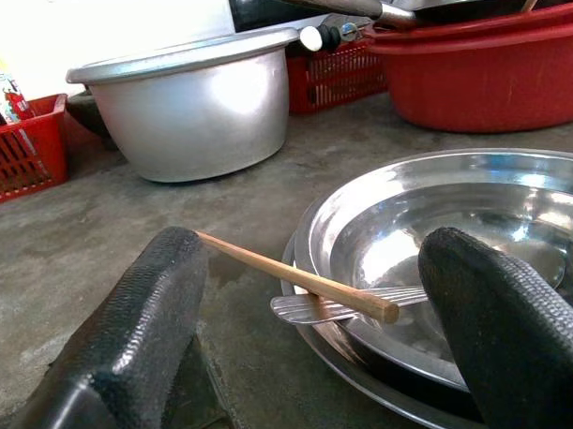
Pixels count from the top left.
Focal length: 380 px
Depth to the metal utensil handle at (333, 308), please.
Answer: ~4.9 inches
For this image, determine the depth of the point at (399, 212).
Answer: ~7.9 inches
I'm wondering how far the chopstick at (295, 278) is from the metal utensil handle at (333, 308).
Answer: ~0.7 inches
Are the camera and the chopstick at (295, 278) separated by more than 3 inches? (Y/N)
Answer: Y
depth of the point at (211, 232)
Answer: ~11.3 inches
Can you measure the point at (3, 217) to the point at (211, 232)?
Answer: ~10.6 inches
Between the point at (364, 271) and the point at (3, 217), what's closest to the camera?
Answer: the point at (364, 271)
